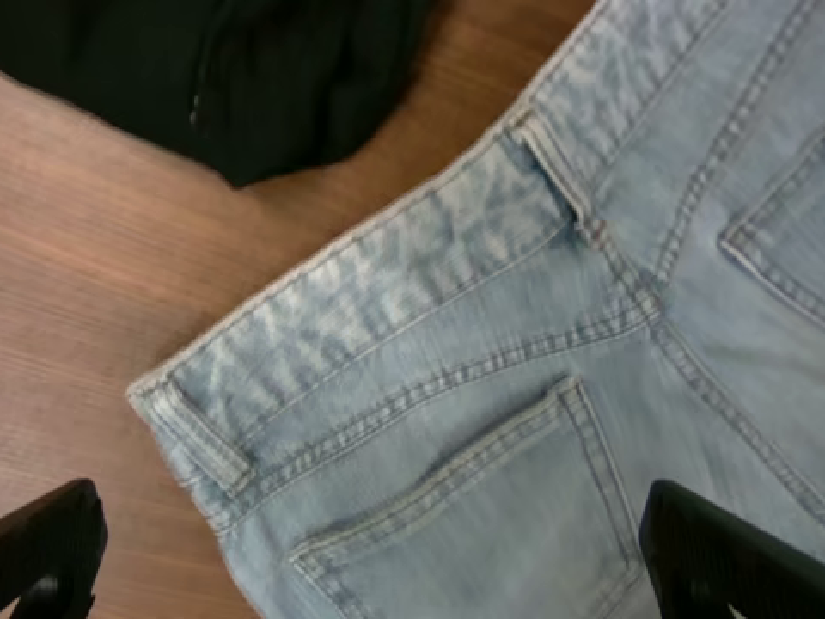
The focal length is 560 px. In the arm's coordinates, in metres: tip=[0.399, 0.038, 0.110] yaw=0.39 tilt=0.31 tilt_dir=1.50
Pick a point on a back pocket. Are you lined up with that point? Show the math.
Back pocket: pixel (501, 542)
Going straight down, the gripper lands at: (331, 344)
Offset right in the image ≈ 0.072 m
Offset up in the image ≈ -0.090 m
Image right, in the arm's axes = (cos(yaw), sin(yaw)) = (cos(0.39), sin(0.39)) = (0.925, 0.380)
Image up, in the arm's axes = (-sin(yaw), cos(yaw)) = (-0.380, 0.925)
Move = offset right × image right + offset up × image up = 0.072 × (0.925, 0.380) + (-0.090) × (-0.380, 0.925) = (0.101, -0.056) m
Goal = tip + move = (0.399, 0.038) + (0.101, -0.056) = (0.500, -0.018) m
Distance to move = √(0.101² + (-0.056)²) = 0.115 m
Lined up (within 0.02 m)? 0.115 ≥ 0.02, so no
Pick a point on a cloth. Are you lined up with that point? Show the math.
Cloth: pixel (619, 317)
Going straight down, the gripper lands at: (331, 344)
Offset right in the image ≈ 0.117 m
Offset up in the image ≈ 0.008 m
Image right, in the arm's axes = (cos(yaw), sin(yaw)) = (cos(0.39), sin(0.39)) = (0.925, 0.380)
Image up, in the arm's axes = (-sin(yaw), cos(yaw)) = (-0.380, 0.925)
Move = offset right × image right + offset up × image up = 0.117 × (0.925, 0.380) + 0.008 × (-0.380, 0.925) = (0.105, 0.052) m
Goal = tip + move = (0.399, 0.038) + (0.105, 0.052) = (0.504, 0.090) m
Distance to move = √(0.105² + 0.052²) = 0.117 m
Lined up (within 0.02 m)? 0.117 ≥ 0.02, so no
